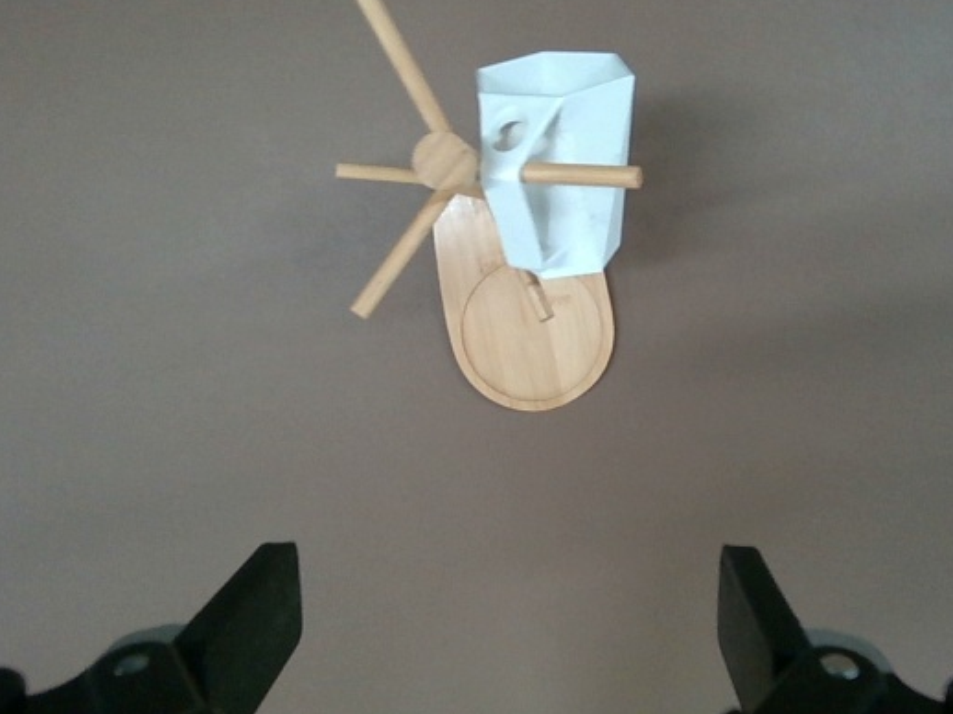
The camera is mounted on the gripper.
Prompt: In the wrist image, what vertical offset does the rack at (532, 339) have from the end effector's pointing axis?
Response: A correction of 0.7 cm up.

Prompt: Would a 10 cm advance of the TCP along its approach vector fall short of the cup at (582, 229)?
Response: Yes

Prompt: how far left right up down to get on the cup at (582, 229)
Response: Roughly 2.5 cm to the right and 9.0 cm up.

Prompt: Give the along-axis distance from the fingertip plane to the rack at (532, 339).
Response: Something like 43.8 cm.

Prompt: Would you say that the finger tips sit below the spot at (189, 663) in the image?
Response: No.

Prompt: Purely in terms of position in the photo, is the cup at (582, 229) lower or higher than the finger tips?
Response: The cup at (582, 229) is higher in the photo.

